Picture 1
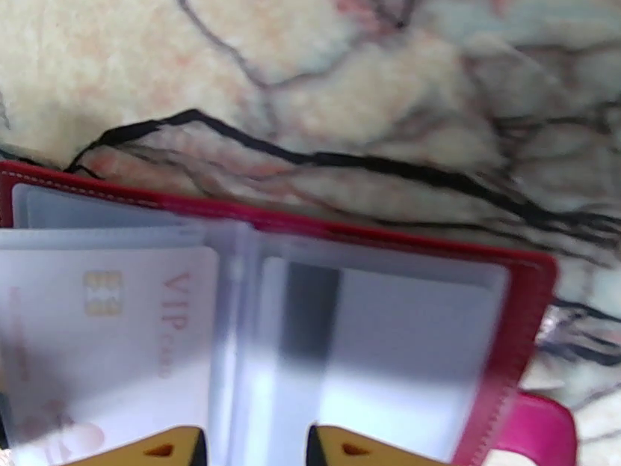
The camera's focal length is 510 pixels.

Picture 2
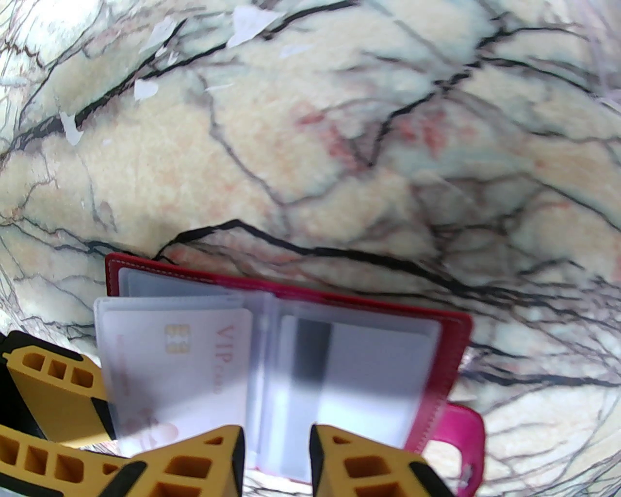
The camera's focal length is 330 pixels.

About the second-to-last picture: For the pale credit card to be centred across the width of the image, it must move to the right.
